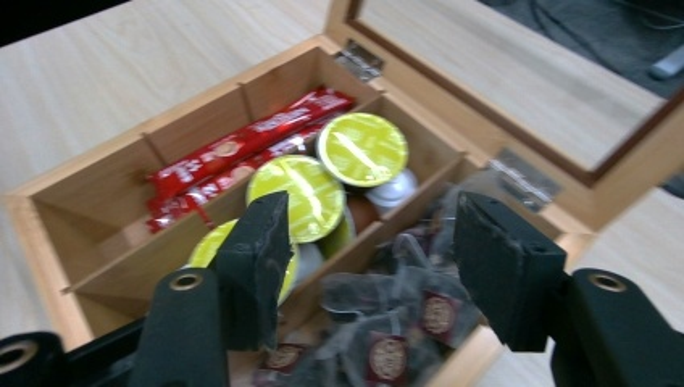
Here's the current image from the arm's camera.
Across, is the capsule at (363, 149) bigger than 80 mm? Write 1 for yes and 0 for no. 0
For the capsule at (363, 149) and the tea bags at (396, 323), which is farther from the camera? the capsule
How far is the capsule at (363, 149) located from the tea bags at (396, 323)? approx. 99 mm
